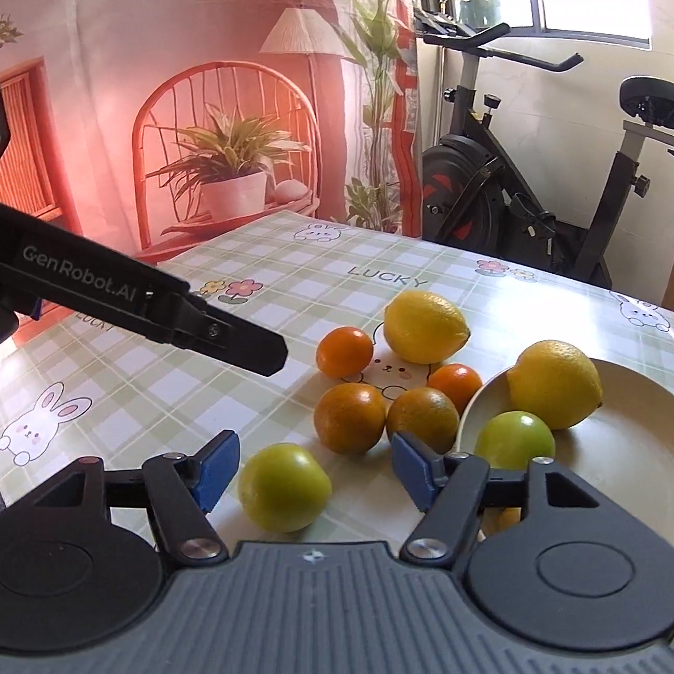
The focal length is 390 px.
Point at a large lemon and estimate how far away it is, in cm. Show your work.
Pixel: (426, 328)
Endpoints: (394, 298), (451, 355)
Size in the image = sqrt((451 - 394)**2 + (355 - 298)**2) = 81 px
Actual size ~ 5.9 cm
Distance = focal length * actual size / size in the image = 390 * 5.9 / 81 = 28.4 cm
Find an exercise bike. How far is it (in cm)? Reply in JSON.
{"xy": [481, 207], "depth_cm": 106.9}
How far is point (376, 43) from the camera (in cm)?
77.6
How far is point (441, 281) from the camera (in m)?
0.399
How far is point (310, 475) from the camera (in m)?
0.177
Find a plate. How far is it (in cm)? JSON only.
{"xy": [614, 445], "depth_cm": 19.0}
